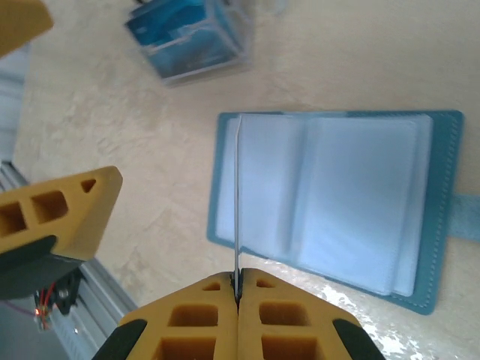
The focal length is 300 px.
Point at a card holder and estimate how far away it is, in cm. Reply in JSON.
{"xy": [450, 172], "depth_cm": 14.6}
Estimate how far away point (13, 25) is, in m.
0.146
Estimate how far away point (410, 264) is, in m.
0.153
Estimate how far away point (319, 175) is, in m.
0.186
